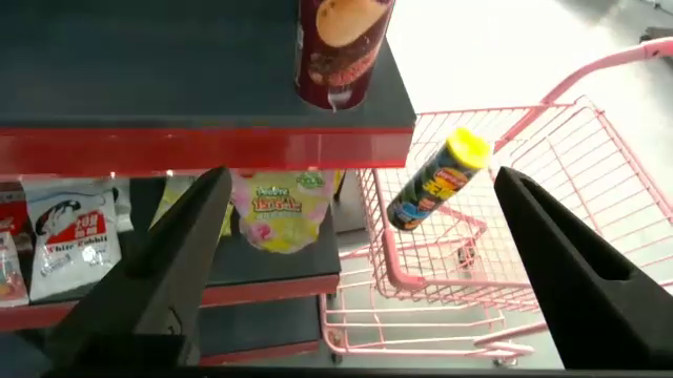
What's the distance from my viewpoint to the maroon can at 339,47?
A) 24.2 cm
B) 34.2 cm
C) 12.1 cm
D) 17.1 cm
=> A)
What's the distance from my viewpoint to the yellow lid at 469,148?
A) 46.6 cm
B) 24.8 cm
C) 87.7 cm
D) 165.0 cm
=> A)
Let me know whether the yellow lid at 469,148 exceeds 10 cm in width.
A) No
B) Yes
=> A)
